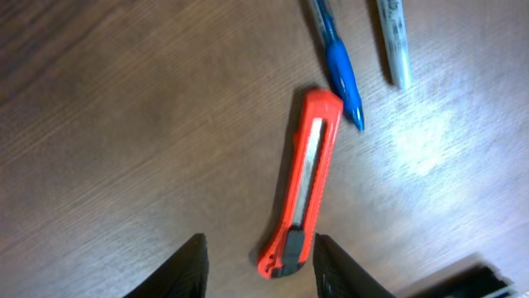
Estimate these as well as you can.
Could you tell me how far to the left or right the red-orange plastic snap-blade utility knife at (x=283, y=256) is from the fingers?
1.6 centimetres to the right, roughly.
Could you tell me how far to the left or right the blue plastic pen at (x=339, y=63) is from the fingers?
4.3 centimetres to the right, roughly.
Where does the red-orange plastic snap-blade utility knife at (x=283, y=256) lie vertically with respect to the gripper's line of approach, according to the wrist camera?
Target offset 8.4 centimetres down.
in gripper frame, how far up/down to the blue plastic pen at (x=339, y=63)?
It's 5.2 centimetres up in the gripper's frame.
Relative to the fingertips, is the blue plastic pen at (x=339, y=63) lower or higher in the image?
The blue plastic pen at (x=339, y=63) is higher in the image.
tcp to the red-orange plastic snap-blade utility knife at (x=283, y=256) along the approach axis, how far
Estimated 7.6 centimetres.
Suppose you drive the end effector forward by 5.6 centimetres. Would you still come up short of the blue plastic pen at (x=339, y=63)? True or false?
true
